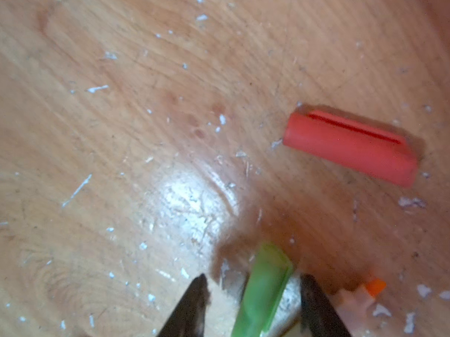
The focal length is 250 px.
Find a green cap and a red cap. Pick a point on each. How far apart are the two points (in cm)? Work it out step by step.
Green cap: at (262, 297), depth ≈ 9.2 cm
Red cap: at (352, 147), depth ≈ 8.1 cm
Gap in the image plane ≈ 5.9 cm
Depth gap = 9.2 − 8.1 = 1.1 cm
Total distance = √(gap in the image plane² + depth gap²) = √(5.9² + 1.1²) = 6.0 cm
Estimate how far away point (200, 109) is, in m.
0.10
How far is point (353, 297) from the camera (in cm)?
9.7
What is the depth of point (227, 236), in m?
0.10
